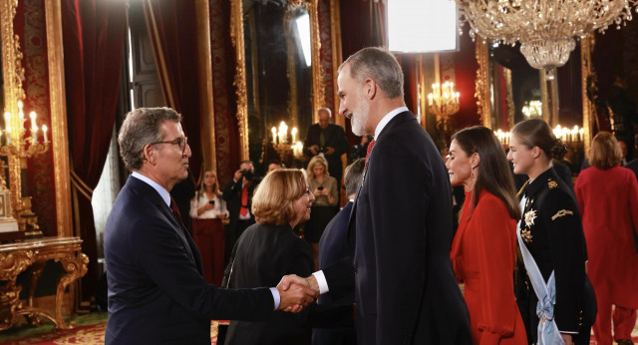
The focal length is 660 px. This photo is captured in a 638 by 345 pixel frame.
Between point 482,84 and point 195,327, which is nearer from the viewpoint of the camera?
point 195,327

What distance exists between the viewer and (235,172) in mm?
8156

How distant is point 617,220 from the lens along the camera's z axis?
492cm

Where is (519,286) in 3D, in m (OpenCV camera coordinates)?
(0.95, 0.54, 3.13)

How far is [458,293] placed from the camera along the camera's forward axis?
200cm

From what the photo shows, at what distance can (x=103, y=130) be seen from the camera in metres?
7.31

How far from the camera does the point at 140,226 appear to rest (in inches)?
84.0

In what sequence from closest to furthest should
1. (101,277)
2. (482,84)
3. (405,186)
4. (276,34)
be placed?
(405,186), (101,277), (276,34), (482,84)

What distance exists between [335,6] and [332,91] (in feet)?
4.67

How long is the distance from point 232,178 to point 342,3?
13.2ft

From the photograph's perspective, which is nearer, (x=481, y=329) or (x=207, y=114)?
(x=481, y=329)

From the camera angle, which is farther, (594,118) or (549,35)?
(594,118)

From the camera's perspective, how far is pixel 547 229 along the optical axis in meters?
2.89

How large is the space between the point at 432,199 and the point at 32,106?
582 cm

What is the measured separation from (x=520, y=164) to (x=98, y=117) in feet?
17.7

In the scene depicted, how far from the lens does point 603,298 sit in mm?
4902

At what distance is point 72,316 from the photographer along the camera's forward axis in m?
6.86

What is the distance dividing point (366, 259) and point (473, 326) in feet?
2.53

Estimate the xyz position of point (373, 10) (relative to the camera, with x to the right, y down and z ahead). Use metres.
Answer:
(0.93, -2.77, 11.30)

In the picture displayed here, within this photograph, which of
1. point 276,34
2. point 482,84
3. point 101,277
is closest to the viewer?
point 101,277

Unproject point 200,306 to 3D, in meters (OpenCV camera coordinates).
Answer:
(-0.39, 0.44, 2.17)

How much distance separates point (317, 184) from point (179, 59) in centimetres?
231

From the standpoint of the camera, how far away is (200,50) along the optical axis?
8.43 meters
